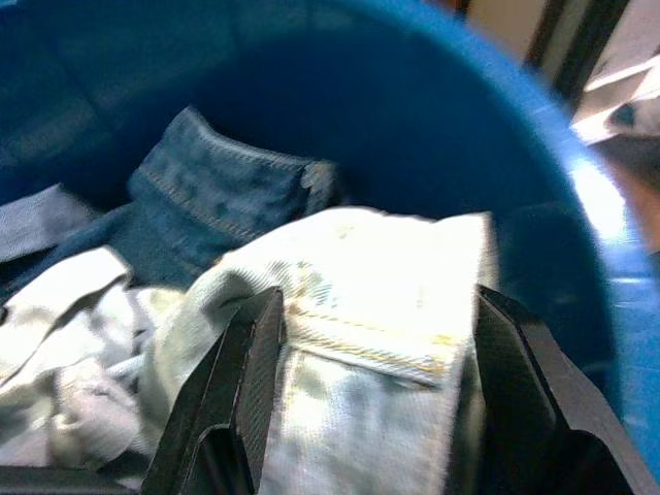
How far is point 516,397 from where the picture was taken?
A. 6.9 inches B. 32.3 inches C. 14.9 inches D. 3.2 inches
D. 3.2 inches
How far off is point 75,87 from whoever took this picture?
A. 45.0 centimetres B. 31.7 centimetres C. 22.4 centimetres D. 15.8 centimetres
C. 22.4 centimetres
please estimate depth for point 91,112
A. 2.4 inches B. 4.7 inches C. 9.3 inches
C. 9.3 inches
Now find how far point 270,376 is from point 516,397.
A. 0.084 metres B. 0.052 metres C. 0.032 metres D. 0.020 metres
B. 0.052 metres
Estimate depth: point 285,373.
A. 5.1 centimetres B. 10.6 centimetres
B. 10.6 centimetres
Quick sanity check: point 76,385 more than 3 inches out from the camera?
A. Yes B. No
A. Yes
